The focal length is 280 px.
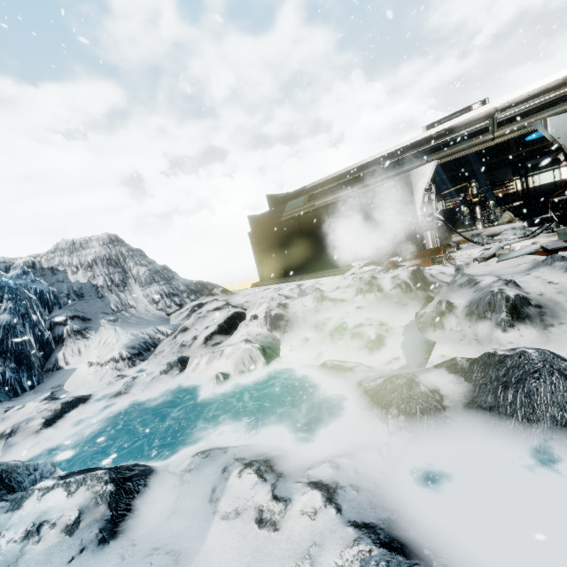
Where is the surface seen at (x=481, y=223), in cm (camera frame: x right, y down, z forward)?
(977, -295, 1399)

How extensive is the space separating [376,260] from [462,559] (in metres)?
9.03

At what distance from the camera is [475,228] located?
15438 mm

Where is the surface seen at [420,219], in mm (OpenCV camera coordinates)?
(4387, -2059, 9086)

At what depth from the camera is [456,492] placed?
2689mm

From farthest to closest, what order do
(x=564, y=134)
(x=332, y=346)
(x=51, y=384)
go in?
(x=51, y=384)
(x=564, y=134)
(x=332, y=346)

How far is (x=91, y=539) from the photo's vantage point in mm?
2699

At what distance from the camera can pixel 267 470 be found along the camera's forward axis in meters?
3.07

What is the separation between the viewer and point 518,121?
7.80 metres

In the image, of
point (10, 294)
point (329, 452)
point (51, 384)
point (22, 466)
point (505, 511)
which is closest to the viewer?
point (505, 511)

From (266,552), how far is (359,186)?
437 inches

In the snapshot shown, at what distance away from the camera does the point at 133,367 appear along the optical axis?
8.64 meters

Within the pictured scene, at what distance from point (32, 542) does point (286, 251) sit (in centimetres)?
1204

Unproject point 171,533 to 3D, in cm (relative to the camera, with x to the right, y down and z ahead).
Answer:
(-107, 239, 270)

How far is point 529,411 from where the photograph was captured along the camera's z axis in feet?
9.62

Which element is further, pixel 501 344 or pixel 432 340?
pixel 432 340

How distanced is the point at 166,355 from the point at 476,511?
7.91 metres

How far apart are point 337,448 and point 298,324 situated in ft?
12.7

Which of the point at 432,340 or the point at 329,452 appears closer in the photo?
the point at 329,452

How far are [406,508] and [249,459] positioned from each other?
5.62 feet

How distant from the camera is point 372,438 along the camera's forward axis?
3.37 metres

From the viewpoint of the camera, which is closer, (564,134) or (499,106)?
(564,134)

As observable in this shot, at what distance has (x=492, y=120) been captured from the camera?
844 cm
